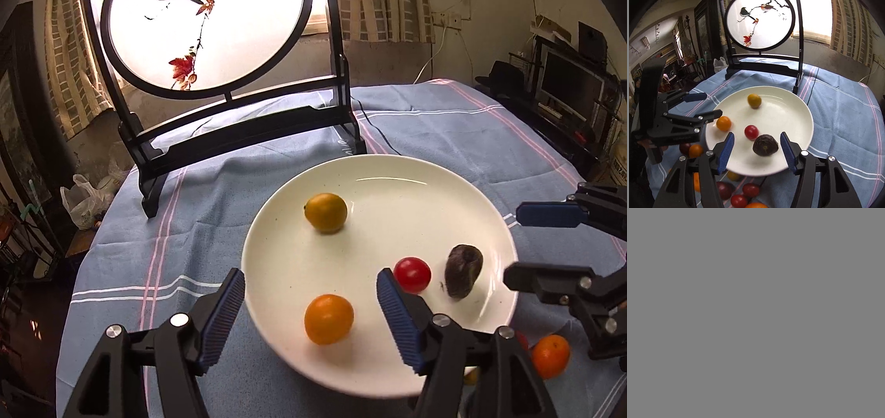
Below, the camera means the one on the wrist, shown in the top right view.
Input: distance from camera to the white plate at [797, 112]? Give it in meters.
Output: 0.240
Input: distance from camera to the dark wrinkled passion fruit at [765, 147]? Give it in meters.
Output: 0.166
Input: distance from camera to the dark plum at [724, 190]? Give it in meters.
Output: 0.116
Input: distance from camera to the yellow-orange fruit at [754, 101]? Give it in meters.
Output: 0.266
